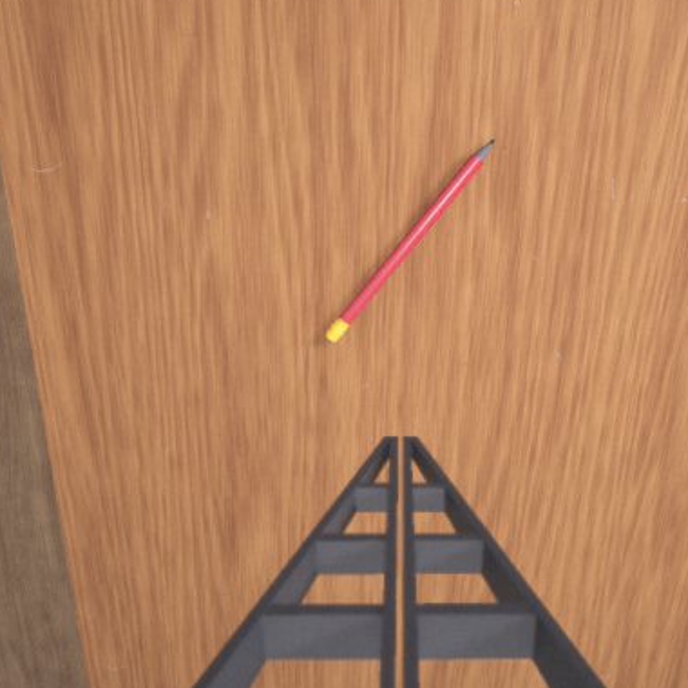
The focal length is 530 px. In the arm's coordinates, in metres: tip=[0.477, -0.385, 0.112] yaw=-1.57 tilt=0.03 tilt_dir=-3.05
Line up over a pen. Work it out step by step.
Pen: at (410, 241)
Going straight down, the gripper lands at: (400, 252)
Gap right in the image ≈ 0.005 m
Gap up in the image ≈ 0.006 m
Image right, in the arm's axes = (cos(yaw), sin(yaw)) = (cos(-1.57), sin(-1.57)) = (0.001, -1.000)
Image up, in the arm's axes = (-sin(yaw), cos(yaw)) = (1.000, 0.001)
Move = gap right × image right + gap up × image up = 0.005 × (0.001, -1.000) + 0.006 × (1.000, 0.001) = (0.006, -0.005) m
Goal = tip + move = (0.477, -0.385) + (0.006, -0.005) = (0.483, -0.390) m
Length of the move = √(0.006² + (-0.005)²) = 0.008 m
Lined up before the move (within 0.02 m)? 0.008 < 0.02, so yes
